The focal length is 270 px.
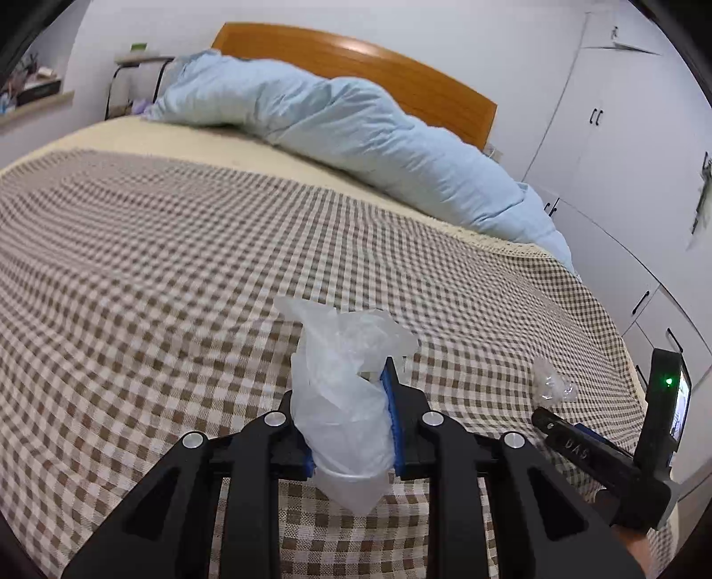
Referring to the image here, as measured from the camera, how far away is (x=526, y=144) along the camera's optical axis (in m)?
1.393

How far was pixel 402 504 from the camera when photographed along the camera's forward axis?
0.112 meters

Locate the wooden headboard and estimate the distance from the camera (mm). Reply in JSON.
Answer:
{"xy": [378, 67], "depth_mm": 1116}

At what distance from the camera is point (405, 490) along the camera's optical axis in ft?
0.392

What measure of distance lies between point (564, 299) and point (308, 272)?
0.538m

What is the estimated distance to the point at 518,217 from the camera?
0.517m

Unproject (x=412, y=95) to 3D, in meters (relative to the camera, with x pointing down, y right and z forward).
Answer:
(-1.154, 0.344, 1.217)

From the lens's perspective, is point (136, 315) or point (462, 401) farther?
point (462, 401)

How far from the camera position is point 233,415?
123mm

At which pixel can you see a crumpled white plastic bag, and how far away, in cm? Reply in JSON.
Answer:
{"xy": [342, 401], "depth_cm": 8.3}

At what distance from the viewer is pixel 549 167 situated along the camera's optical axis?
1.295 meters

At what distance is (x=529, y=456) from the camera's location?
0.178 feet

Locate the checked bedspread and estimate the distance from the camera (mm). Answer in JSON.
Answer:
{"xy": [155, 267], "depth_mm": 177}

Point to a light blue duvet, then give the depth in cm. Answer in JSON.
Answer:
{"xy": [337, 129], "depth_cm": 48.7}

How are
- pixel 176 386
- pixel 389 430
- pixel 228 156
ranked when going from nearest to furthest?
pixel 389 430, pixel 176 386, pixel 228 156

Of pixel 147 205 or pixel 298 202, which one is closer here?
pixel 147 205

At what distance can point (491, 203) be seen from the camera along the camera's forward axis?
1.684ft

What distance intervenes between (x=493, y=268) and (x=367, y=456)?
0.452 meters

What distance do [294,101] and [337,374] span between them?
0.679 metres

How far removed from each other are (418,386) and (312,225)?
0.220 m

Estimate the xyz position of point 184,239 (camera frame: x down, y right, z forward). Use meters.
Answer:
(-0.055, -0.155, 0.216)
